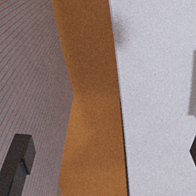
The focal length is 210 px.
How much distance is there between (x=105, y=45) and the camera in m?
0.915

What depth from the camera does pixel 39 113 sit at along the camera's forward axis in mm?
607

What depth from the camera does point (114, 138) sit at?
1.272 meters

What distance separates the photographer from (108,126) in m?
1.211
